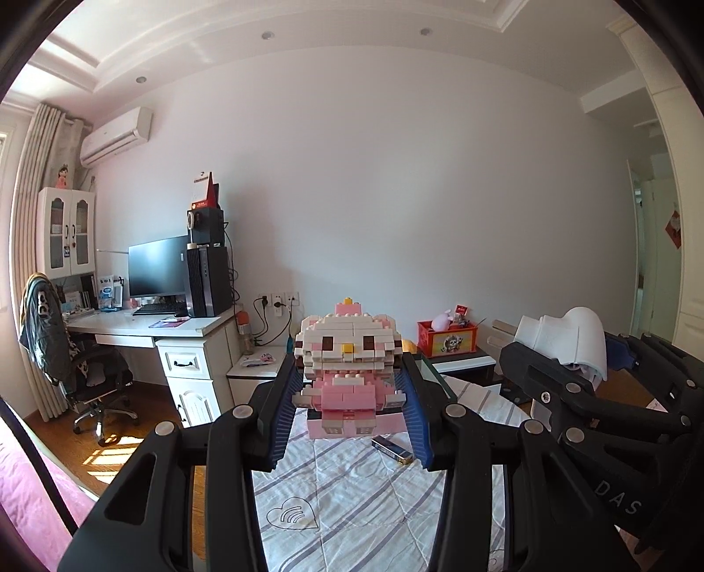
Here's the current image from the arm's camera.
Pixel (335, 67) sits 1.4 m from the camera.
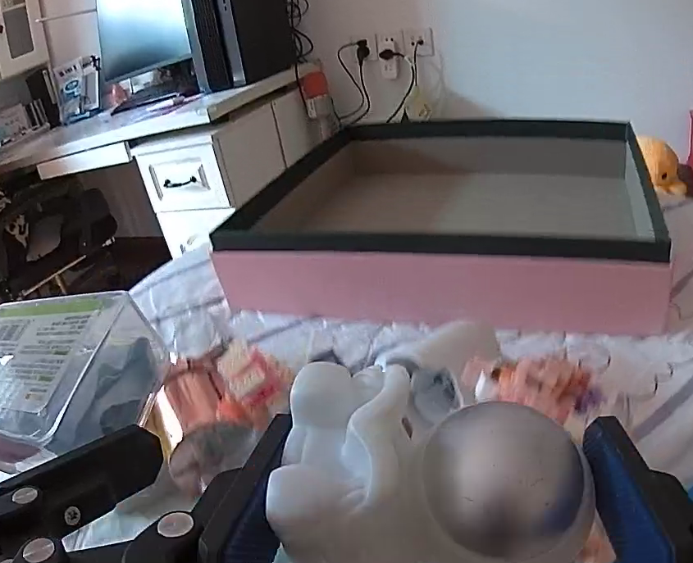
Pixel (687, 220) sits 0.3 m from the camera.
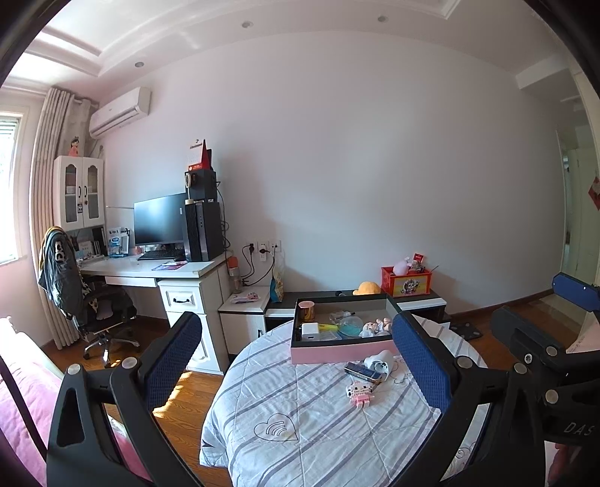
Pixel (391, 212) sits 1.5 m from the camera.
